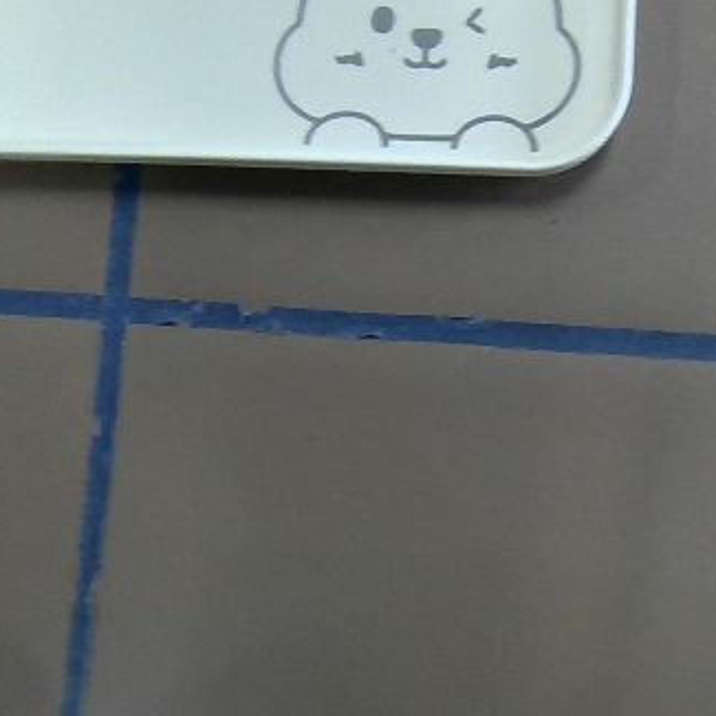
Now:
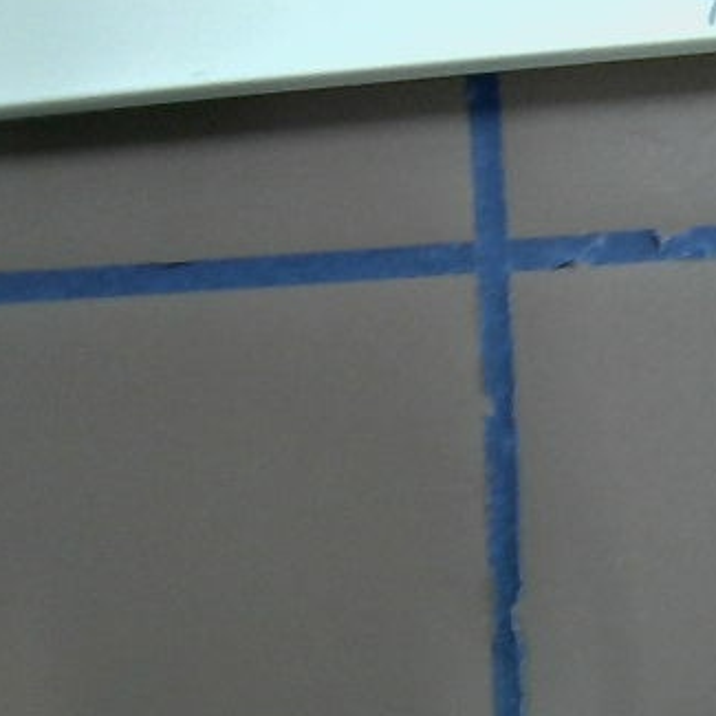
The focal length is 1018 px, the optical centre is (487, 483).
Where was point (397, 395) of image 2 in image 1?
[29, 409]
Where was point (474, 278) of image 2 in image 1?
[99, 324]
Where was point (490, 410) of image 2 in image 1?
[95, 431]
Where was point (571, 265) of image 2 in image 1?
[174, 324]
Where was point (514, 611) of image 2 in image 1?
[92, 587]
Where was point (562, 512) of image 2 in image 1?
[138, 516]
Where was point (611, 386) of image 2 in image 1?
[189, 424]
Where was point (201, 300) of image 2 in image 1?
out of view
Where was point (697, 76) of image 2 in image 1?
[294, 183]
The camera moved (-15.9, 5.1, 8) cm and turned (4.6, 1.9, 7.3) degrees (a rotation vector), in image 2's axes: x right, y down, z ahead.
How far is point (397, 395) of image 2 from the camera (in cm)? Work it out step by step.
Match in image 1: (29, 409)
Lens distortion: small
With the camera's turn undone = (29, 409) rotated by (-4.6, -1.9, -7.3) degrees = (-13, 552)
Shift in x = -13 - 397 = -410 px
Pixels from centre = -13 - 487 = -500 px
Depth = (focal length * move right - pixels from centre * move ahead) / shift = (1018 * (-15.9) - (-500) * 8) / (-410) = (-16186.2 - (-4000)) / (-410) = -12186.2 / (-410) = 29.7 cm
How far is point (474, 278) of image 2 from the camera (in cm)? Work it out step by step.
Match in image 1: (99, 324)
Lens distortion: small
With the camera's turn undone = (99, 324) rotated by (-4.6, -1.9, -7.3) degrees = (51, 458)
Shift in x = 51 - 474 = -423 px
Pixels from centre = 51 - 487 = -436 px
Depth = (focal length * move right - pixels from centre * move ahead) / shift = (1018 * (-15.9) - (-436) * 8) / (-423) = (-16186.2 - (-3488)) / (-423) = -12698.2 / (-423) = 30.0 cm
